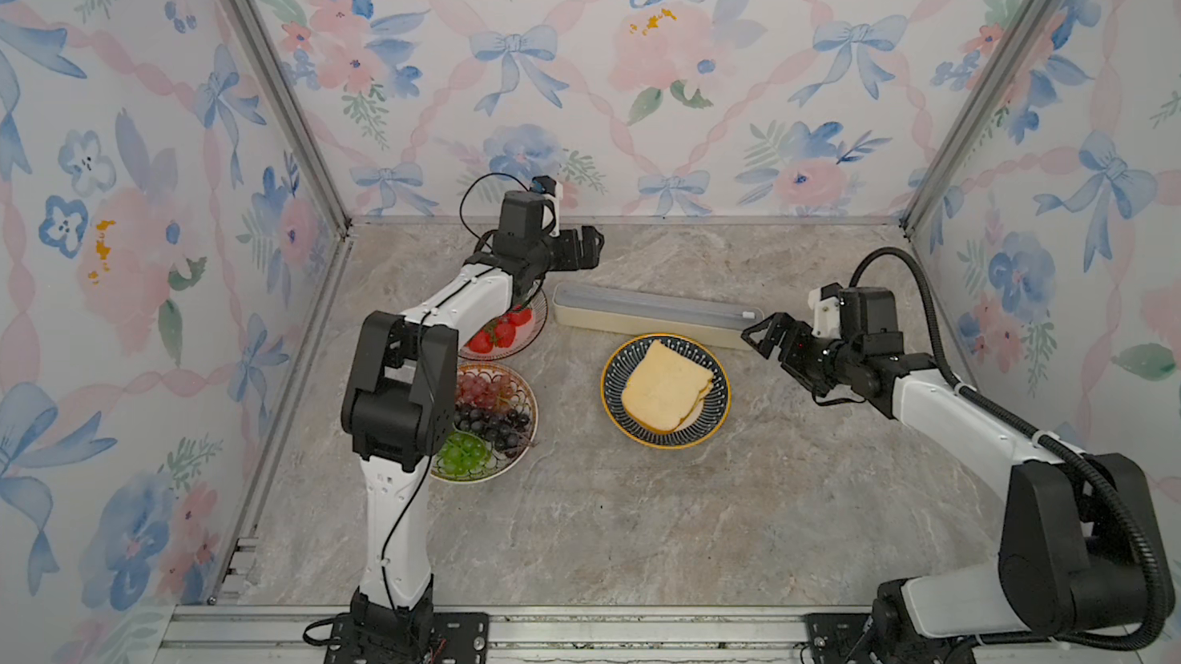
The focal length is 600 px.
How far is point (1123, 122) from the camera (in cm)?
78.6
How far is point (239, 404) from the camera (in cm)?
93.3
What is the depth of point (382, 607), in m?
0.647
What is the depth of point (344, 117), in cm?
108.1
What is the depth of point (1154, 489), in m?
0.728
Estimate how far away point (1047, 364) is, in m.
0.908
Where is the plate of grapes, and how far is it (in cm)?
(500, 412), 92.9 cm
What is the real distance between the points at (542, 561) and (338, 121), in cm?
82.7
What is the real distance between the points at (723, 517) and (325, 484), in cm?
59.0
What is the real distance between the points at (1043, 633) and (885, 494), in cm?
45.5
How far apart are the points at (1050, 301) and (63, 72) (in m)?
1.282
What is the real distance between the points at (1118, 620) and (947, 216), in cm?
87.8
